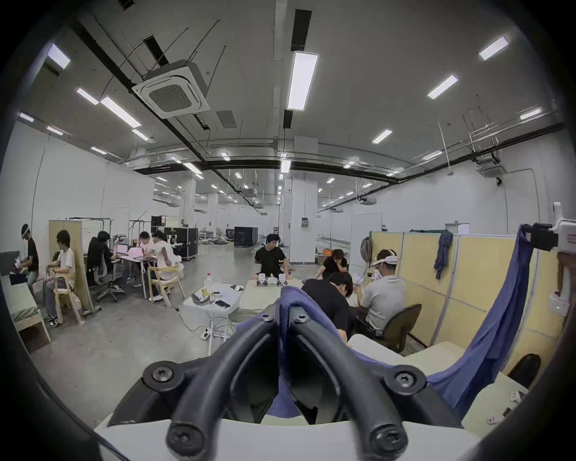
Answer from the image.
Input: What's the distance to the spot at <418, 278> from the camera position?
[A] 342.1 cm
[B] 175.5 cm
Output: B
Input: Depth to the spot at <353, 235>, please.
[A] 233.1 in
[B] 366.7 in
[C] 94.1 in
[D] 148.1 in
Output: D
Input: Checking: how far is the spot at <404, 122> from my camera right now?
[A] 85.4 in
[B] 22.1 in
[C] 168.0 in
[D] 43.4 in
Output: C
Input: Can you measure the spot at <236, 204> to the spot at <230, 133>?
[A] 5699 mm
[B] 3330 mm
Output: B
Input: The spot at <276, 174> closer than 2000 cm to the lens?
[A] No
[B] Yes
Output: B
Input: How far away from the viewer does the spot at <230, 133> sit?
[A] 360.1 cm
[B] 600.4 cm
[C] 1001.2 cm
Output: B
